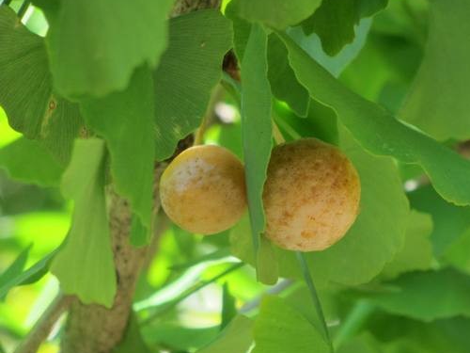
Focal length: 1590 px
**Question:** Edge to edge, how wide is the ginkgo fruit seen at (309, 195) in metres? Round it.
**Answer:** That'd be about 0.02 m.

**Question:** Next: overall length of the pair of ginkgo fruit seen at (288, 192). Use metres. Round it.
**Answer:** I'd say 0.05 m.

**Question:** Determine the distance from the pair of ginkgo fruit seen at (288, 192) to the green leaf seen at (425, 154). Use metres. Round it.
**Answer:** That's roughly 0.03 m.

